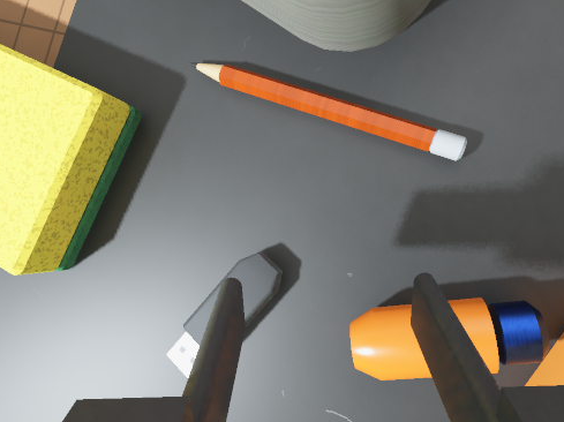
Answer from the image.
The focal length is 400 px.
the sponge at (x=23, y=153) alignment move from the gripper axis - Left 9.8 centimeters, then up 2.4 centimeters.
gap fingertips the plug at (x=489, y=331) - 4.6 centimeters.
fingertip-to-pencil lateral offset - Right 0.6 centimeters.
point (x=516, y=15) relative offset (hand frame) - Right 6.4 centimeters, then up 6.7 centimeters, then forward 6.1 centimeters.
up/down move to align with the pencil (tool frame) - Up 3.8 centimeters.
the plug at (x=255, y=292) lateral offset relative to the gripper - Left 2.1 centimeters.
